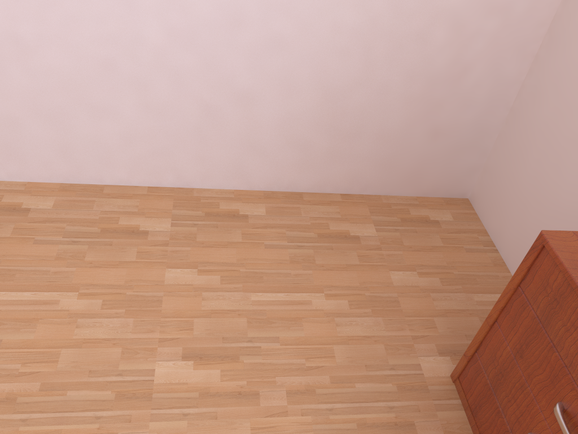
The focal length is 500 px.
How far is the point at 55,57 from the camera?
1.67m

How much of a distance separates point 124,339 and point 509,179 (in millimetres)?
1533

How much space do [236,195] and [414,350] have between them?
935 mm

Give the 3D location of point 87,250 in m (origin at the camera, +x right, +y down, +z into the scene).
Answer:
(-0.71, 0.12, 1.76)

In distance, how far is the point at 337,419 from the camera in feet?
4.61

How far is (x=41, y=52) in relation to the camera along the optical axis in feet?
5.41

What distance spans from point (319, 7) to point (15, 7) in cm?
95

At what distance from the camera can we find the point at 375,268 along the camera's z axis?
6.14ft

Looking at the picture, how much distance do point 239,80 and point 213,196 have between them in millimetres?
506

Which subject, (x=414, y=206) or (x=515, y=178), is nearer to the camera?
(x=515, y=178)

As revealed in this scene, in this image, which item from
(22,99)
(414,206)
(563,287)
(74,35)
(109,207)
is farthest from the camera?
(414,206)

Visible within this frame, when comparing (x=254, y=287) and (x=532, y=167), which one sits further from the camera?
(x=532, y=167)

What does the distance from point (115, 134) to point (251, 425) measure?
3.80 ft

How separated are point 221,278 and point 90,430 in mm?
623

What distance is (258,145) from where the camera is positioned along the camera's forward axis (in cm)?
198

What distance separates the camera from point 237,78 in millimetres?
1781

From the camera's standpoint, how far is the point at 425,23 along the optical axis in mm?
1716

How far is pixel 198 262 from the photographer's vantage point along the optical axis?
1.78m

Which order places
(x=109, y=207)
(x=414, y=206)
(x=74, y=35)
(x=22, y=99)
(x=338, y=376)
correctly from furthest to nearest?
(x=414, y=206) → (x=109, y=207) → (x=22, y=99) → (x=74, y=35) → (x=338, y=376)

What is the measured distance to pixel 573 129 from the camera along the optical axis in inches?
64.4

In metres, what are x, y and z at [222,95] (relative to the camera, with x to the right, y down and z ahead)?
(-0.24, -0.44, 1.82)

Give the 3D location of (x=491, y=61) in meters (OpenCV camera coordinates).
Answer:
(0.75, -0.57, 1.84)

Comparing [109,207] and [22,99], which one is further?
[109,207]
